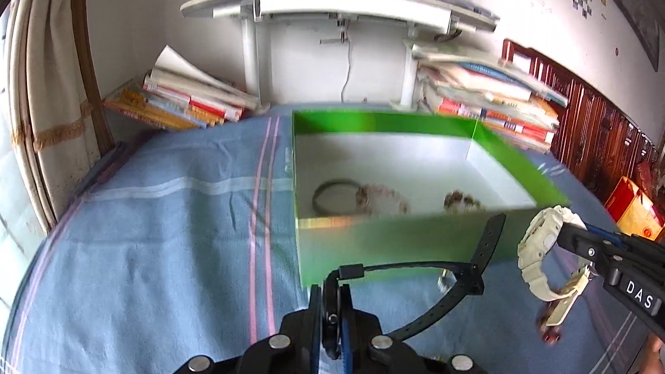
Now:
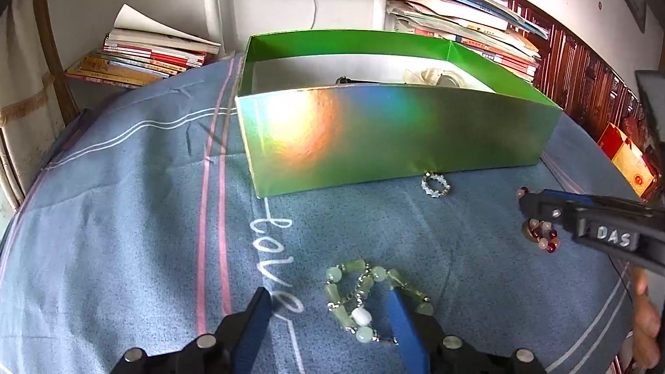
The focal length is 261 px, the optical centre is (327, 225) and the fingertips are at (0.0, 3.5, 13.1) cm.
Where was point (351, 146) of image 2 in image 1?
[383, 259]
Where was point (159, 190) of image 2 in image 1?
[208, 264]
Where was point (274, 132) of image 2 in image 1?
[323, 247]
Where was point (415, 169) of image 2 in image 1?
[434, 268]
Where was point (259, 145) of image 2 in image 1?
[311, 256]
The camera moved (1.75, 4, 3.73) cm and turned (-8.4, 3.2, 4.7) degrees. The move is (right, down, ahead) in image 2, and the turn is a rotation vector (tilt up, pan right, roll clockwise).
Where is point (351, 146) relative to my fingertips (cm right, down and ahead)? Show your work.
Match in image 1: (383, 259)
Lens distortion: small
Corrected for the turn = (383, 259) rotated by (8.4, -3.2, -4.7) degrees = (369, 216)
Disparity in y = 216 - 146 = 70 px
Pixels from centre = 216 - 225 = -9 px
Depth = (focal length * move down - pixels from centre * move ahead) / disparity = (261 * 4 - (-9) * 3.73) / 70 = (1044 - (-33.57)) / 70 = 1077.57 / 70 = 15.4 cm
Right of the camera: about 1.4 cm
Down from the camera: about -4.8 cm
From the fingertips = (right, down, depth) - fingertips = (1.4, -4.8, 15.4) - (0.0, 3.5, 13.1) = (1.4, -8.3, 2.3) cm
Between the fingers? no
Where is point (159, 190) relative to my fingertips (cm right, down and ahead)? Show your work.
Match in image 1: (208, 264)
Lens distortion: too large to triangulate
Depth: about 17.6 cm
Right of the camera: about -13.5 cm
Down from the camera: about -2.8 cm
From the fingertips = (right, down, depth) - fingertips = (-13.5, -2.8, 17.6) - (0.0, 3.5, 13.1) = (-13.5, -6.3, 4.5) cm
Between the fingers? no
